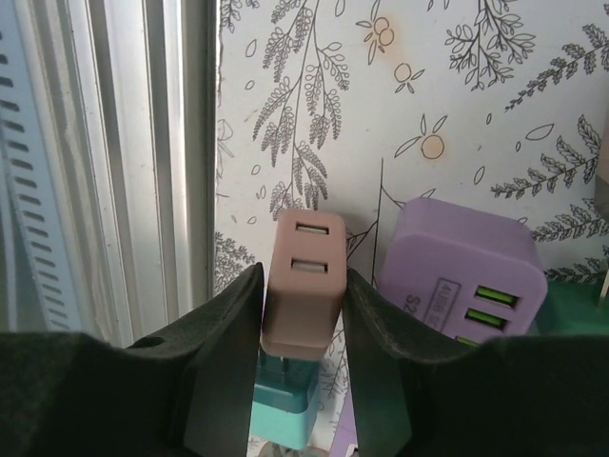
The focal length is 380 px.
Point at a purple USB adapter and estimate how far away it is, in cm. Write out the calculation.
Location: (466, 276)
Endpoints: (389, 250), (544, 298)
Size in the image = sqrt((544 - 389)^2 + (298 - 250)^2) = 162 px
True size: about 4.7 cm
Distance = focal length * true size / size in the image = 380 * 4.7 / 162 = 11.0 cm
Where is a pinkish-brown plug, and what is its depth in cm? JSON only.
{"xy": [304, 276], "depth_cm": 12.2}
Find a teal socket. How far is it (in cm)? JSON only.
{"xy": [281, 414], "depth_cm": 18.2}
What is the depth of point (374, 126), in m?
0.138
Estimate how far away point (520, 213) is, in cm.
13.3
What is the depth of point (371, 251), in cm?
16.0
